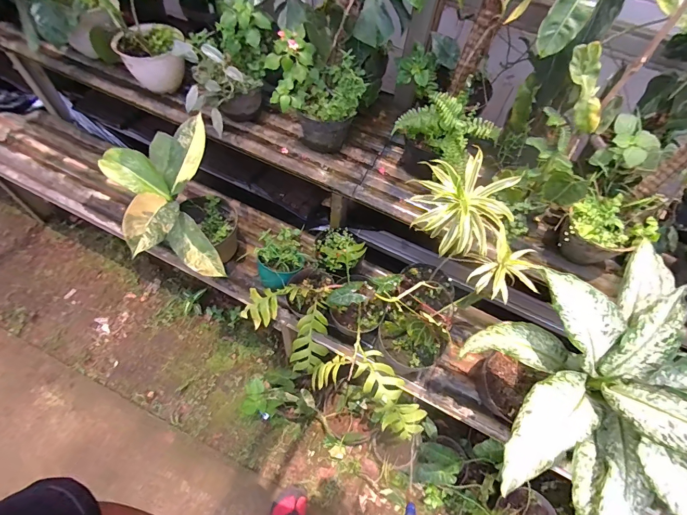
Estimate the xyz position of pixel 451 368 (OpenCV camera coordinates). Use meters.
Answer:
(0.335, 0.344, 1.085)

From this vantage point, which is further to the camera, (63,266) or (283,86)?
(63,266)

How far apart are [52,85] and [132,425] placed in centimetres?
154.3

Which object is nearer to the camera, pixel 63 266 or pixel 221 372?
pixel 221 372

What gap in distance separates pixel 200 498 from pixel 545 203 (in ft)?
4.765

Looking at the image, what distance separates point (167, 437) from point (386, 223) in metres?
1.157

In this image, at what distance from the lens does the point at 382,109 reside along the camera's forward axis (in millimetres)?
1290

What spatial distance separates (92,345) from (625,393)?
1.771m

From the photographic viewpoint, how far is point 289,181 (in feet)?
4.450

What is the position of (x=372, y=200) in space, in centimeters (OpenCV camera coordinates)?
(8.8, -17.2, 104.5)

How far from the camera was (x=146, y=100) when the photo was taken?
128.5 cm

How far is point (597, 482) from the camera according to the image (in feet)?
1.950

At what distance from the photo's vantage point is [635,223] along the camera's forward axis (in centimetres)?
84.0

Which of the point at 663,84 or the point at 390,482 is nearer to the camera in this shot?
the point at 663,84

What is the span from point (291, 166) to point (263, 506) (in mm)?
1178

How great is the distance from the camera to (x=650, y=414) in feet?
1.821

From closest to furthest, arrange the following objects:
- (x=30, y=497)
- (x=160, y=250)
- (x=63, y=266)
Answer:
1. (x=30, y=497)
2. (x=160, y=250)
3. (x=63, y=266)

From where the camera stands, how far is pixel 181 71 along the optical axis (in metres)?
1.286

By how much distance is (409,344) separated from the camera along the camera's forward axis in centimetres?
98.3

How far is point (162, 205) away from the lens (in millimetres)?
956

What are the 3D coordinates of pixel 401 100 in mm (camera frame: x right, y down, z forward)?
(216, -583, 1302)

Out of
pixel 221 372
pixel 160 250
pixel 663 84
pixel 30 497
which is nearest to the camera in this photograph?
pixel 30 497

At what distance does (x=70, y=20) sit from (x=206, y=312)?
1179mm
